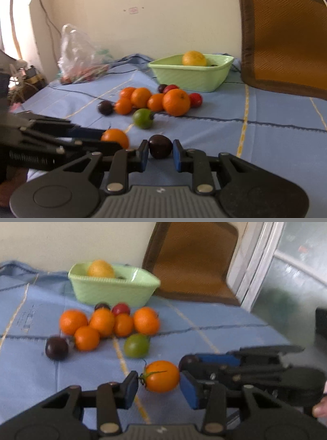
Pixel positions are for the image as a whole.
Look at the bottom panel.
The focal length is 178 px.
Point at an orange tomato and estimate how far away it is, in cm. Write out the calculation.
Position in the image: (162, 377)
Edge pixels: (161, 360), (162, 393)
Apparent size = √((162 − 161)² + (393 − 360)²) = 33 px
Real size ≈ 2.9 cm
Depth = focal length × real size / apparent size = 178 × 2.9 / 33 = 15.6 cm
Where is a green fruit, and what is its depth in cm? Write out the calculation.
Position in the image: (136, 345)
Edge pixels: (123, 345), (149, 346)
Apparent size = √((149 − 123)² + (346 − 345)²) = 26 px
Real size ≈ 3.1 cm
Depth = focal length × real size / apparent size = 178 × 3.1 / 26 = 21.2 cm
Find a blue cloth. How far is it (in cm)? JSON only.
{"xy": [14, 318], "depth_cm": 20.2}
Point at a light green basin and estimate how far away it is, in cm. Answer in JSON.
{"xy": [112, 289], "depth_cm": 28.7}
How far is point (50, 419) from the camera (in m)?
0.057
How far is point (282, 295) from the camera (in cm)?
54.0
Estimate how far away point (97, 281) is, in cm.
26.3
